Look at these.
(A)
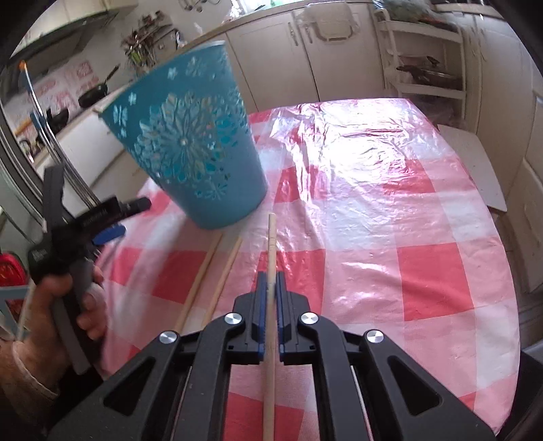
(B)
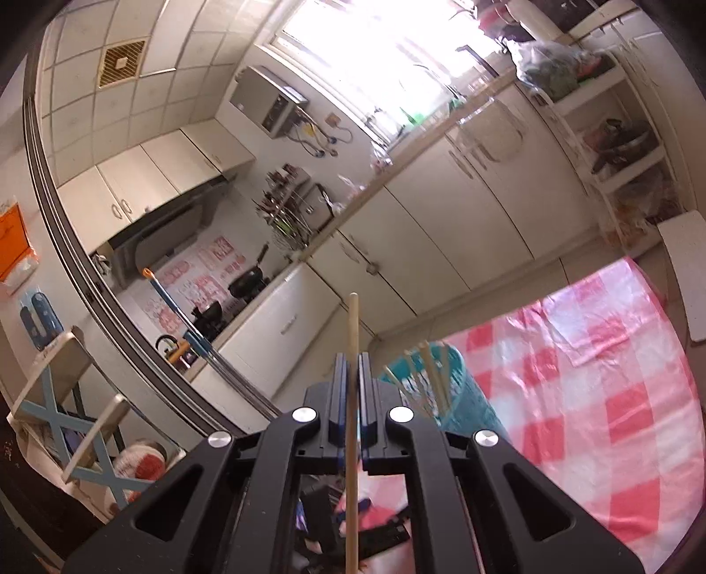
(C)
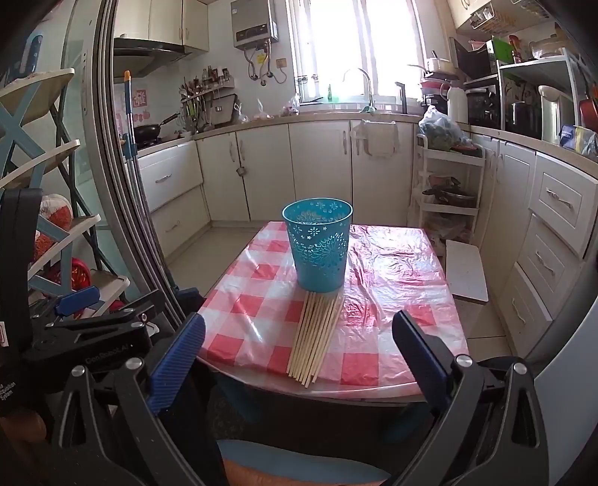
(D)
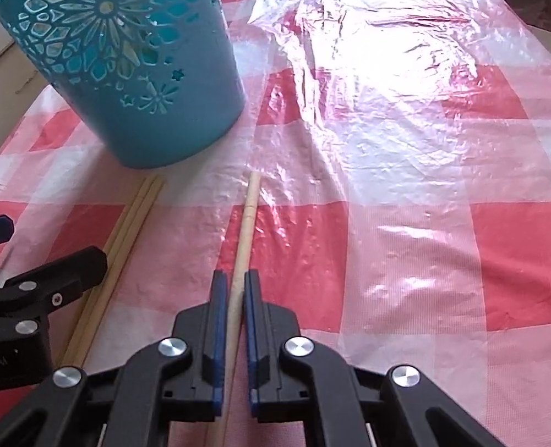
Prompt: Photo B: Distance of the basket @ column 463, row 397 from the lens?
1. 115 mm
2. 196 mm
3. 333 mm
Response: 2

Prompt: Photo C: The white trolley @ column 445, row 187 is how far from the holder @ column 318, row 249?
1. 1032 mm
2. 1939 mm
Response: 1

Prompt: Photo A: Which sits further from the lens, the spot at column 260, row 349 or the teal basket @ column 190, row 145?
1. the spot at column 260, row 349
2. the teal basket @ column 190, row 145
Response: 2

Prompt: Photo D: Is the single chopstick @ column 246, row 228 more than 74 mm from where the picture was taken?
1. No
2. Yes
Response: 2

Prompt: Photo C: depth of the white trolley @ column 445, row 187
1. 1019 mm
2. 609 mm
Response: 1

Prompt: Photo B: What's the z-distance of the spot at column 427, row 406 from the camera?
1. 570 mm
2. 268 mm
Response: 2

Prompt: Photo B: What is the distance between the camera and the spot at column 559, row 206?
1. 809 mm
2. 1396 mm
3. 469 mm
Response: 1

